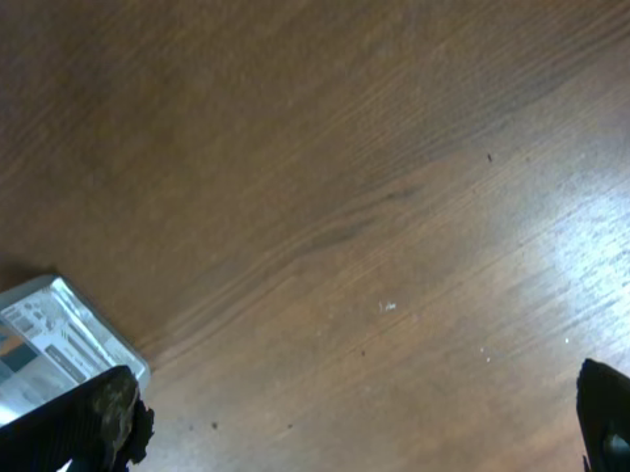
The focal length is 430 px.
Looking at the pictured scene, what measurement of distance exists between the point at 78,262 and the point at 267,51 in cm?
20.4

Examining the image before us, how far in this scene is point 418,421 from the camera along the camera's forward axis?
0.334 m

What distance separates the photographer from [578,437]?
0.084m

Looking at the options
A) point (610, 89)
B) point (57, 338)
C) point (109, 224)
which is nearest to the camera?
point (610, 89)

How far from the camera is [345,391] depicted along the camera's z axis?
0.332m

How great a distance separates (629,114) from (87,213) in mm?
369

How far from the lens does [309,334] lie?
321mm

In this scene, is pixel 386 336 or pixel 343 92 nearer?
pixel 343 92

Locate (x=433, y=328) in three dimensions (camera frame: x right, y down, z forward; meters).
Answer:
(0.088, 0.068, 0.310)

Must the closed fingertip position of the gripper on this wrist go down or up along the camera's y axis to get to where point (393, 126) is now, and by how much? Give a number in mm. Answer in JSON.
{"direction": "up", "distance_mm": 106}

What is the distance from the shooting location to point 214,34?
0.882 ft

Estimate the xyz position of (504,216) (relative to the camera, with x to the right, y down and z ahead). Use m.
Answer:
(0.130, -0.013, 0.282)

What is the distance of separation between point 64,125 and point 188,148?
0.276ft

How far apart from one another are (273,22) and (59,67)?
143 millimetres

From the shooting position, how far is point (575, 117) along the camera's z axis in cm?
26.0

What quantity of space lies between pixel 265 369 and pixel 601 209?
0.267 m

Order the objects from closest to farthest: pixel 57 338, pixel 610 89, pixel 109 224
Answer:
pixel 610 89
pixel 57 338
pixel 109 224

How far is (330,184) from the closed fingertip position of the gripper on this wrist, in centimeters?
20.5

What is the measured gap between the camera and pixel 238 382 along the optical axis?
13.30 inches

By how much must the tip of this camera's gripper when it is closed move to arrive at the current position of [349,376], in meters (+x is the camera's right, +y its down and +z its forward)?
(0.022, 0.074, 0.233)

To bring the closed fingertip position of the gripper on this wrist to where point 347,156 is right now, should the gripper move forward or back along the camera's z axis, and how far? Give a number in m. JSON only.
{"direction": "forward", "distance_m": 0.187}

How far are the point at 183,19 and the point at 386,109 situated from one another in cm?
13.9

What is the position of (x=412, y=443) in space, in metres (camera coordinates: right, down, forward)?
(0.080, 0.169, 0.340)

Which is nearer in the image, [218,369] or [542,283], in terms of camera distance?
[542,283]

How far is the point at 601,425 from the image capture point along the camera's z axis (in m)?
0.077

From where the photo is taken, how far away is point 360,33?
10.24 inches

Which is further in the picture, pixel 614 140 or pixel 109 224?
pixel 109 224
